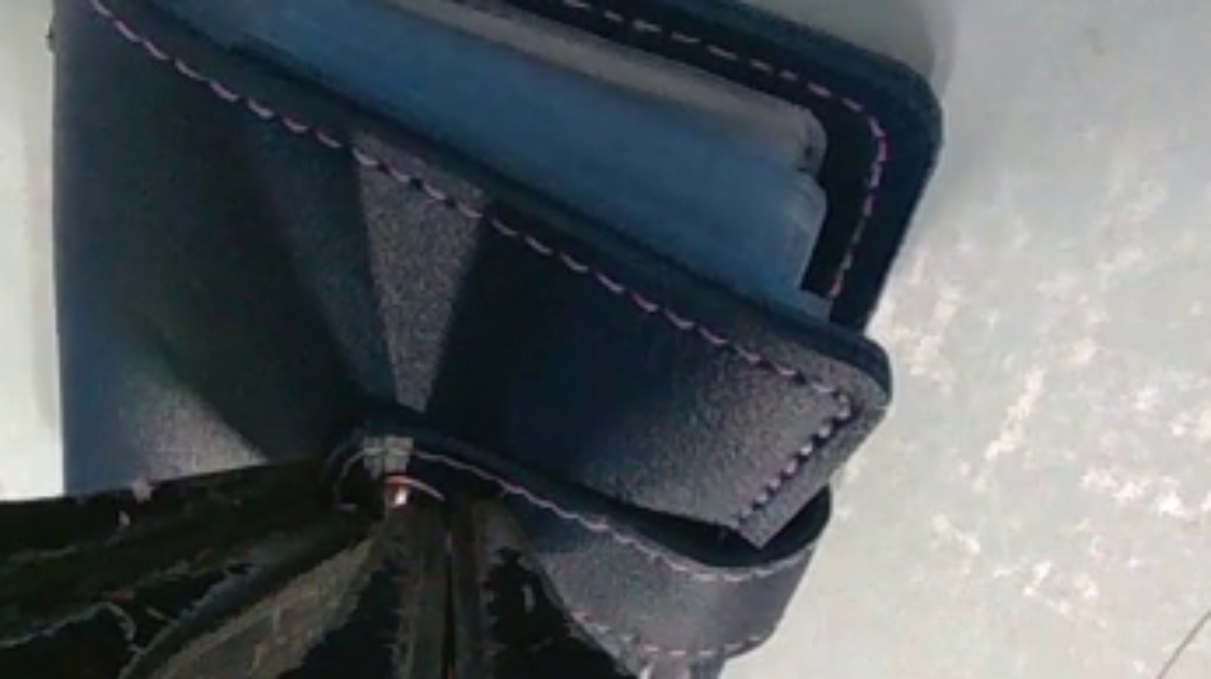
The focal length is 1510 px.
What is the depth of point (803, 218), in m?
0.115
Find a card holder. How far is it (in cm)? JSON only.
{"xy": [484, 190], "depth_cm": 11.7}
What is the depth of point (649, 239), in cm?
11.8
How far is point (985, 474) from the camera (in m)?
0.137
